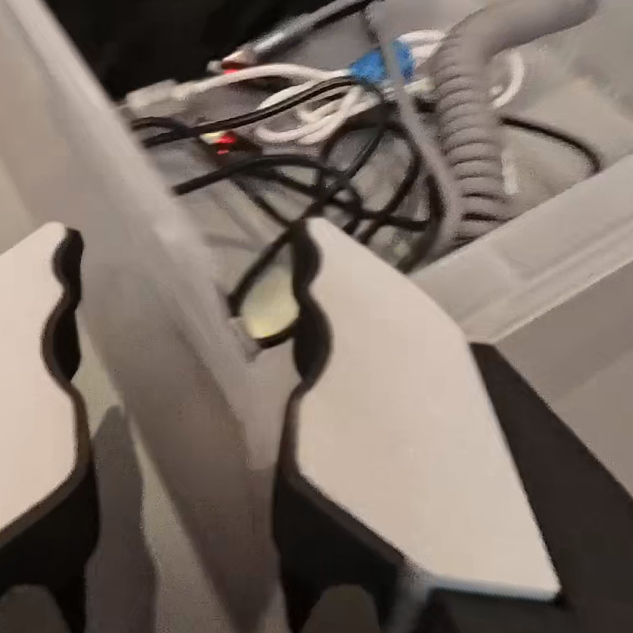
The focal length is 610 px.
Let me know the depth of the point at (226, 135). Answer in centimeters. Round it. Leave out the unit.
21

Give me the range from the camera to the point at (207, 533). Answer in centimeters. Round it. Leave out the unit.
16

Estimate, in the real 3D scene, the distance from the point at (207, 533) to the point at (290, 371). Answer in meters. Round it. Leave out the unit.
0.09

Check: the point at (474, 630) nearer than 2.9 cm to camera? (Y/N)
N

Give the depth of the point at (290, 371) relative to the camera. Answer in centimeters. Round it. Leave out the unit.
9

